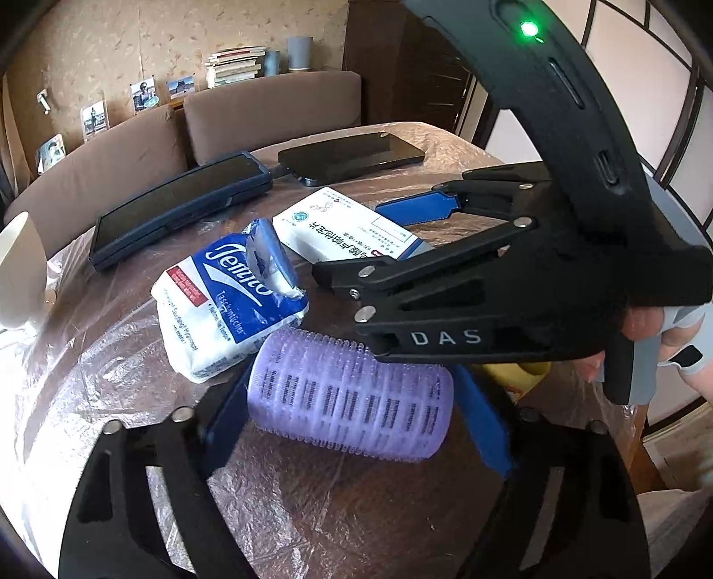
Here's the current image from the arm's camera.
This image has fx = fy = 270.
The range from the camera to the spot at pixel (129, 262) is 14.1 cm.
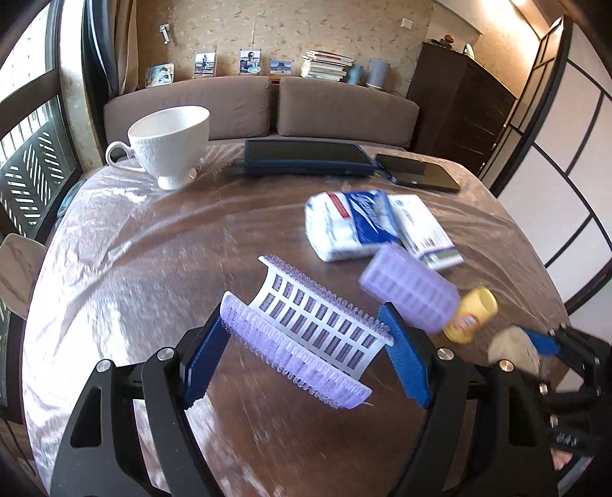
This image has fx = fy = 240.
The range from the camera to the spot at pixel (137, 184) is 20.7 cm.
